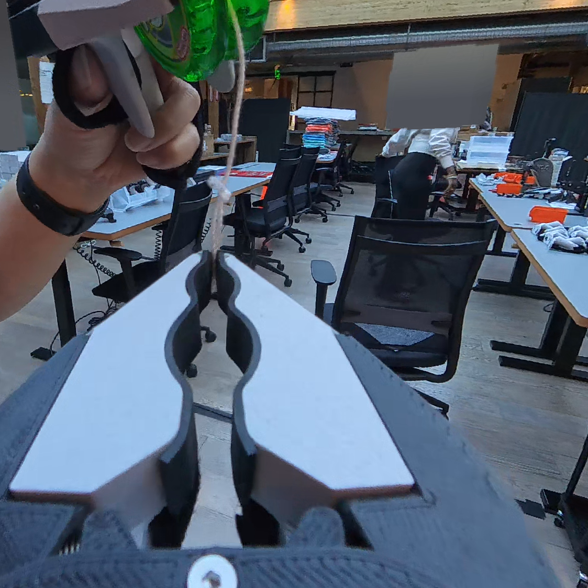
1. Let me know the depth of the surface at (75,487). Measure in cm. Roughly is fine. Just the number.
6
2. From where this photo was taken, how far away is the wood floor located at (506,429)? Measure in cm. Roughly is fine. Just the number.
211
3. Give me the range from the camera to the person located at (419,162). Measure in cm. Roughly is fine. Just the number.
356
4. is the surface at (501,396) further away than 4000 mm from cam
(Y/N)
N
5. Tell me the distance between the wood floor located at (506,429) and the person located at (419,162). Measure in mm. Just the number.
2198
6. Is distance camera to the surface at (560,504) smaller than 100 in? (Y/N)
Y
